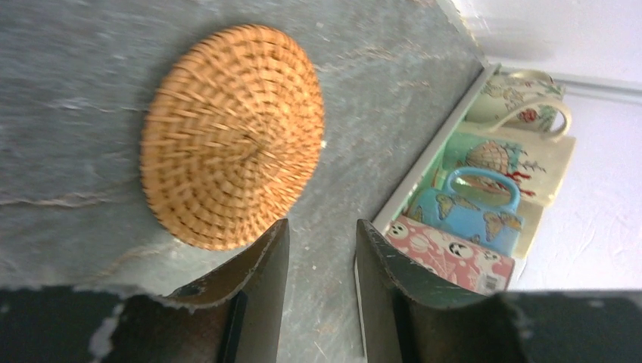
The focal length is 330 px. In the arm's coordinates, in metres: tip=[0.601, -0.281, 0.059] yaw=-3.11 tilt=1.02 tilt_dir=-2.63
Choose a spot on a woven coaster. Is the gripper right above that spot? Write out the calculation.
Woven coaster: at (230, 144)
Going straight down, the gripper lands at: (269, 202)
Error right in the picture ≈ -0.020 m
Error up in the picture ≈ 0.038 m
Picture right, in the arm's axes = (cos(yaw), sin(yaw)) = (cos(-3.11), sin(-3.11)) = (-1.000, -0.032)
Picture up, in the arm's axes = (-sin(yaw), cos(yaw)) = (0.032, -1.000)
Move = error right × picture right + error up × picture up = -0.020 × (-1.000, -0.032) + 0.038 × (0.032, -1.000) = (0.021, -0.037) m
Goal = tip + move = (0.601, -0.281) + (0.021, -0.037) = (0.622, -0.318) m
Length of the move = √(0.021² + (-0.037)²) = 0.043 m
Lined up (within 0.02 m)? 0.043 ≥ 0.02, so no
